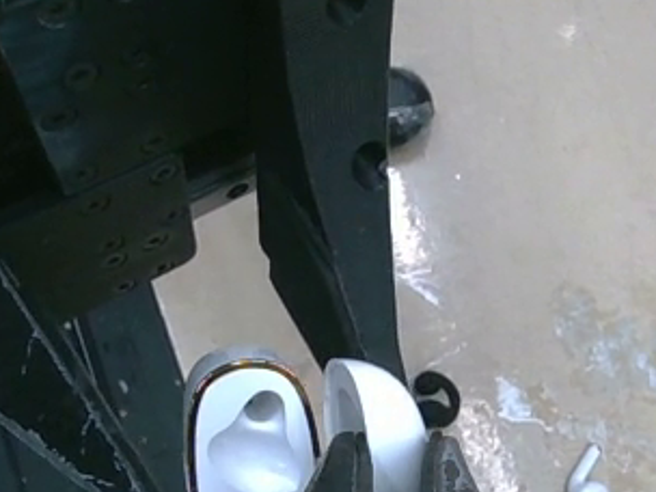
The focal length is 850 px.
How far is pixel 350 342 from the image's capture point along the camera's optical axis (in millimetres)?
169

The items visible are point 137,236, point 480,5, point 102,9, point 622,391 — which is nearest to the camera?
point 102,9

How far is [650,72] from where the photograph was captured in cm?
43.6

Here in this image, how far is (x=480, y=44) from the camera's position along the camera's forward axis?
441mm

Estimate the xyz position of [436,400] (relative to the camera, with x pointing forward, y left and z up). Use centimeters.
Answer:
(38.8, -5.1, -7.2)

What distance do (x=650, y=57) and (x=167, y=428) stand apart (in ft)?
1.001

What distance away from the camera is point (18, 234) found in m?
0.168

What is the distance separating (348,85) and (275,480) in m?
0.071

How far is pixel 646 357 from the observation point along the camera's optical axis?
39.4cm

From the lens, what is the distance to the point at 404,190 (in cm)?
41.9

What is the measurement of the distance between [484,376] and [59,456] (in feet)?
0.886

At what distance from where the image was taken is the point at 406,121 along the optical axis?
40.5cm

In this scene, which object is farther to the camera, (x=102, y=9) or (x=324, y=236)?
(x=324, y=236)

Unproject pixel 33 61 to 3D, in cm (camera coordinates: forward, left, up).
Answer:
(13.3, 4.3, 2.7)

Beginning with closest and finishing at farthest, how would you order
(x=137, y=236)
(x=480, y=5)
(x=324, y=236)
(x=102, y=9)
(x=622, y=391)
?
(x=102, y=9) < (x=324, y=236) < (x=137, y=236) < (x=622, y=391) < (x=480, y=5)

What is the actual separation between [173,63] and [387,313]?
2.40 inches

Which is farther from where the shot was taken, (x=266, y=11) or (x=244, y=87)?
(x=244, y=87)

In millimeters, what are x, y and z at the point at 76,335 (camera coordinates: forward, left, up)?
(401, 115, -42)

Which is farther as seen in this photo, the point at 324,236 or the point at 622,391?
the point at 622,391

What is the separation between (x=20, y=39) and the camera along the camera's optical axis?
0.128 metres

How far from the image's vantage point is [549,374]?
0.393 metres

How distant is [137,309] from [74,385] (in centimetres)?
25.7

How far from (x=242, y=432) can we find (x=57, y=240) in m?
0.057
